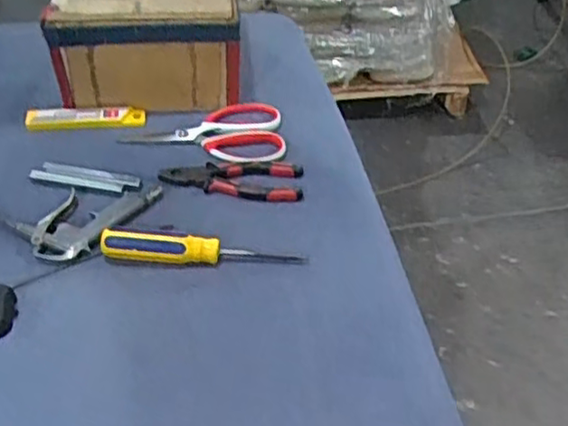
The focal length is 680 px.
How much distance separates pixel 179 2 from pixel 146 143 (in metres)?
0.167

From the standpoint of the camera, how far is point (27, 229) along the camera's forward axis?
68.6 centimetres

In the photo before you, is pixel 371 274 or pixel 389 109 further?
pixel 389 109

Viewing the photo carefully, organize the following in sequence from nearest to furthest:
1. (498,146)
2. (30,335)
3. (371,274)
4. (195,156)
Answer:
(30,335), (371,274), (195,156), (498,146)

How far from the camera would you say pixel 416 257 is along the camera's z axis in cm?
162.6

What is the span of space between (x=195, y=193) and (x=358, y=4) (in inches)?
46.42

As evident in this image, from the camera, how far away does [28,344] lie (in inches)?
23.96

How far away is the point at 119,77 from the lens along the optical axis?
778mm

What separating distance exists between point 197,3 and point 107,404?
0.447 m

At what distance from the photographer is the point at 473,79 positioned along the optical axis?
195.1cm

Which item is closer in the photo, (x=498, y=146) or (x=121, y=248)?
(x=121, y=248)

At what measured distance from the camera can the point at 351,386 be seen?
0.598 m

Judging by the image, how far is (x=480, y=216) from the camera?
1.754m

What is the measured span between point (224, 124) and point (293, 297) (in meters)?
0.250

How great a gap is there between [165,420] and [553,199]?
1.457 m

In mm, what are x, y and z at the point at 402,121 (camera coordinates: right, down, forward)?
(347, -269, 1971)

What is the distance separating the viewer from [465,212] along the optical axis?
5.811 ft

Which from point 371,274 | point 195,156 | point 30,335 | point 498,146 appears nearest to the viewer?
point 30,335

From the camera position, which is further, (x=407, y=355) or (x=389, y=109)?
(x=389, y=109)

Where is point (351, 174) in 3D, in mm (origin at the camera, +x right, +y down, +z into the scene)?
(77, -45, 772)

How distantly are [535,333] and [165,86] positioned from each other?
109.9 cm

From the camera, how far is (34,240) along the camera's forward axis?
2.226 feet

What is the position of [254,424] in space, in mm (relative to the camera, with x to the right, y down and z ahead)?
(-24, 173, 564)
